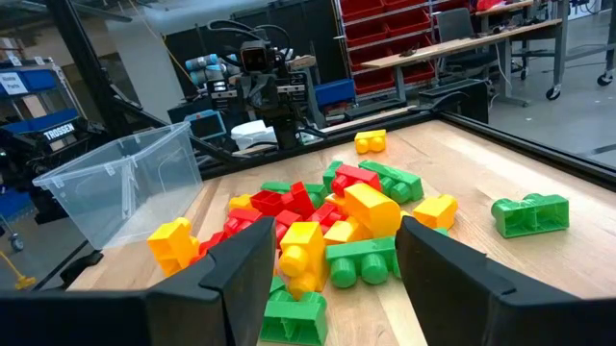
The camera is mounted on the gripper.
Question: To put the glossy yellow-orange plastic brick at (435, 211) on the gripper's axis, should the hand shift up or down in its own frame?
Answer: Down

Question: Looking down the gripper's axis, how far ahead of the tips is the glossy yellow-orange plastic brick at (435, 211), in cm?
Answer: 22.6 centimetres

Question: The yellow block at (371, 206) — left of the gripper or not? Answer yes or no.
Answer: No

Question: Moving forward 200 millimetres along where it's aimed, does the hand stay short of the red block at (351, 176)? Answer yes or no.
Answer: Yes

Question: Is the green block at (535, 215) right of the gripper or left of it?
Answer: Right

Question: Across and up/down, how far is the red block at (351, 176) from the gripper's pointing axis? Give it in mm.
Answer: 48 millimetres right / 99 millimetres down

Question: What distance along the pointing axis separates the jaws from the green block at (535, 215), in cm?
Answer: 19.1 centimetres

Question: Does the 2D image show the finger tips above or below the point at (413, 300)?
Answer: Above

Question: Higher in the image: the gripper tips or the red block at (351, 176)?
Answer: The red block at (351, 176)

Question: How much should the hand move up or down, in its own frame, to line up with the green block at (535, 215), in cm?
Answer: 9.8 centimetres down

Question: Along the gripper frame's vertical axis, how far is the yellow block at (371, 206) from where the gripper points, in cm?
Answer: 9.5 centimetres down

